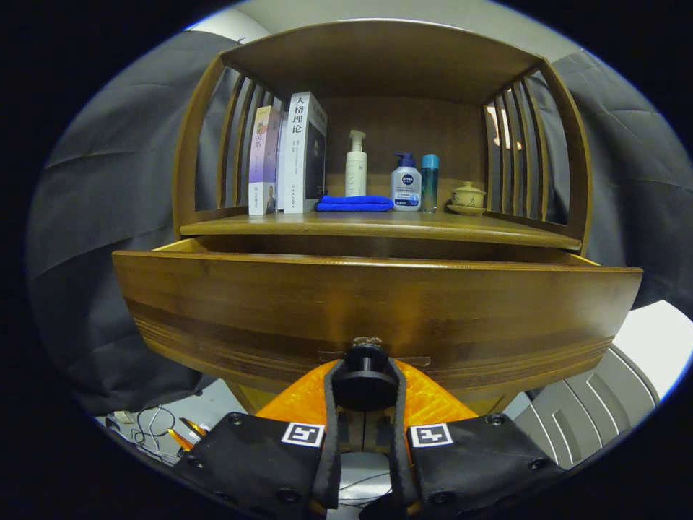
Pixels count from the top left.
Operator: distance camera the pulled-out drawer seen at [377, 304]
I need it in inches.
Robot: 5.3 in
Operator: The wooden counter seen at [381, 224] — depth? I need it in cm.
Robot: 23.3 cm
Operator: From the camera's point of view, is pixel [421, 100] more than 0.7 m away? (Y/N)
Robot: N
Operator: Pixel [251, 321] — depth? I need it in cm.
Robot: 15.1 cm
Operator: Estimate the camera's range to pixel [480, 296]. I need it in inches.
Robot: 4.9 in
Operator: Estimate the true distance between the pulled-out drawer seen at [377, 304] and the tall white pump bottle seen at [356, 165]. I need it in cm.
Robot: 39.4 cm
